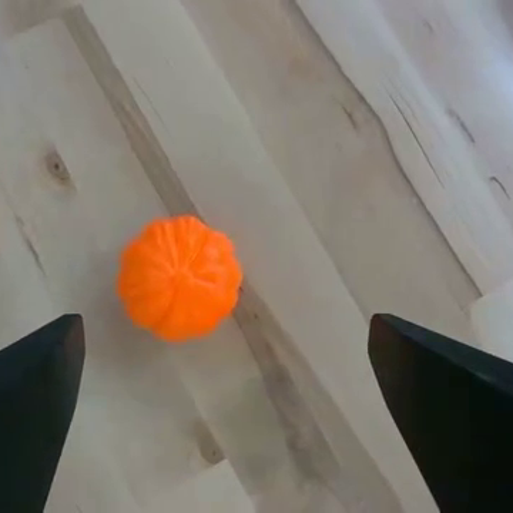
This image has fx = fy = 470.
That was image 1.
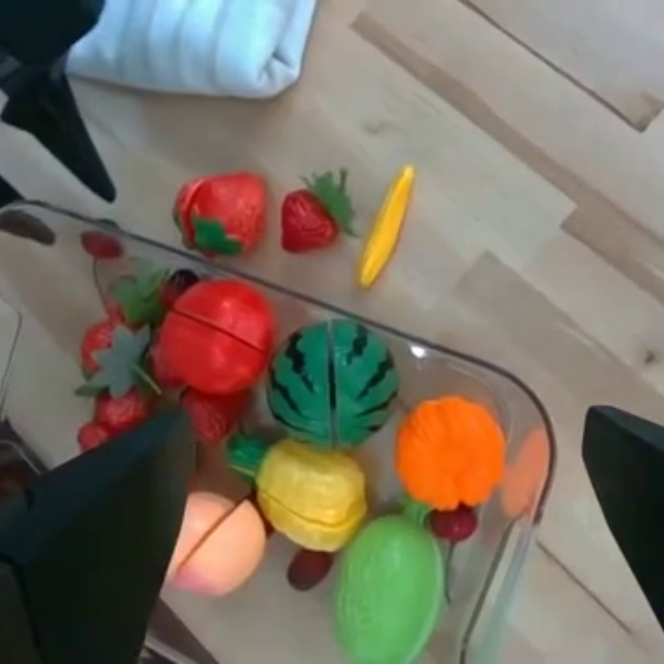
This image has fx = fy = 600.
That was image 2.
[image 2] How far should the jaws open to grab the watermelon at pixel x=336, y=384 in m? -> 0.056 m
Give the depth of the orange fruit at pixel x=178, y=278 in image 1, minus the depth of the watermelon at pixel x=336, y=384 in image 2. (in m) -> -0.082 m
